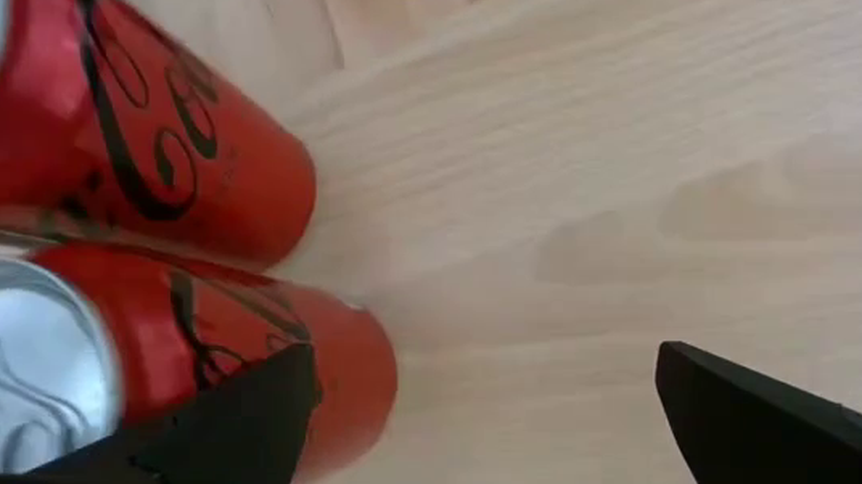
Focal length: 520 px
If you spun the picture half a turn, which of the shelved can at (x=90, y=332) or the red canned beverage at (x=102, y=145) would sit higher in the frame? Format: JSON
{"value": "the shelved can"}

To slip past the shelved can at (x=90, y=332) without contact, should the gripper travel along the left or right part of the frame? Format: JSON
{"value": "right"}

